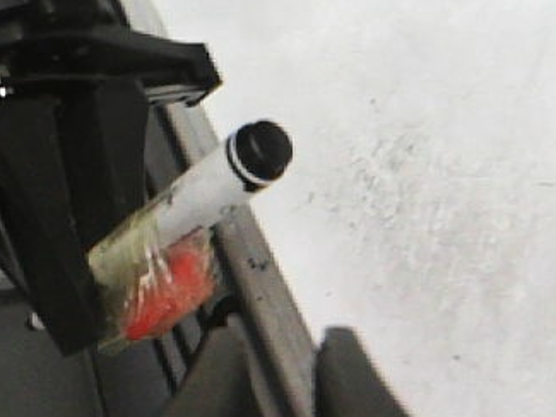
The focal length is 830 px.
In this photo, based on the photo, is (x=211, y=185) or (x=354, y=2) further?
(x=354, y=2)

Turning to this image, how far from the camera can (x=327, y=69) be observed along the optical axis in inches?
17.13

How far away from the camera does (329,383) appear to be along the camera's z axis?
94mm

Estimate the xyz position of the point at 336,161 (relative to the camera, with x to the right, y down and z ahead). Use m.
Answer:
(0.028, -0.023, 0.406)

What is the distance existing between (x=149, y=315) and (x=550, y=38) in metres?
0.239

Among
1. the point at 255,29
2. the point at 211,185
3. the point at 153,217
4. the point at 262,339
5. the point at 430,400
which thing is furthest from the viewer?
the point at 255,29

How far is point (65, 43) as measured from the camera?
23.4 cm

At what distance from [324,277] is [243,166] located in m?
0.204

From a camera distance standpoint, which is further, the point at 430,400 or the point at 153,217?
the point at 430,400

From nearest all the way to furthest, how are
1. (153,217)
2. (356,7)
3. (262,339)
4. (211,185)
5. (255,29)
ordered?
(211,185), (153,217), (262,339), (356,7), (255,29)

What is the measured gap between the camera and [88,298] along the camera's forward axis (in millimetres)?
227

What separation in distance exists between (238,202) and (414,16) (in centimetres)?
25.3

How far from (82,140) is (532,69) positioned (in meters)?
0.212

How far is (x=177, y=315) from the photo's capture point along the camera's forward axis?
0.215m

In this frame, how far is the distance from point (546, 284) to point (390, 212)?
80 mm

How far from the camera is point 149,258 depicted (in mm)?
216

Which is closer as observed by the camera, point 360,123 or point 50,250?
point 50,250

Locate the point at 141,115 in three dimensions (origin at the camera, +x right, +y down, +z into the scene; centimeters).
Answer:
(-4.1, -2.8, 25.3)

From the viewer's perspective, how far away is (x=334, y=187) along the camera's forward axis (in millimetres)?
401

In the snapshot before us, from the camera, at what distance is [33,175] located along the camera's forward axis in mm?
225

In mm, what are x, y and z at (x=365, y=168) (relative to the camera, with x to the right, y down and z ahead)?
(41, -19, 395)

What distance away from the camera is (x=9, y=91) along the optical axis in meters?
0.227

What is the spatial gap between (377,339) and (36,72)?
18.8 cm
